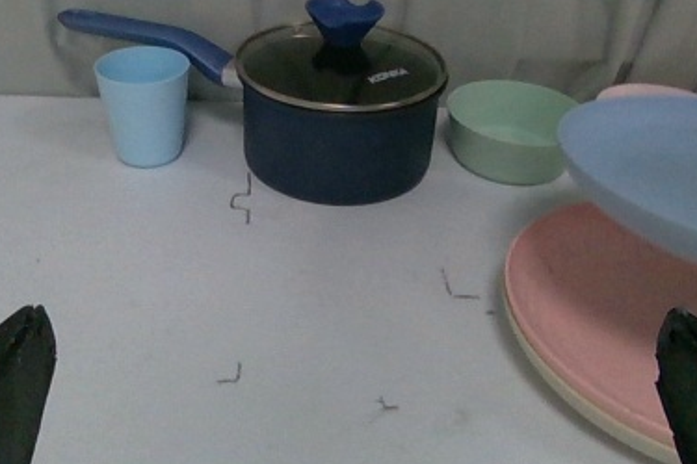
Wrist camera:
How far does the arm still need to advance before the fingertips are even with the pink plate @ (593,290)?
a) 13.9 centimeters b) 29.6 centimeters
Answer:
b
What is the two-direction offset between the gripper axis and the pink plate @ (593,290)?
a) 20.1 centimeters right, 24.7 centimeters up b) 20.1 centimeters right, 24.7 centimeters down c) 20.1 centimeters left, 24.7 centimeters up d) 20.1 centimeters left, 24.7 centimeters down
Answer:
b
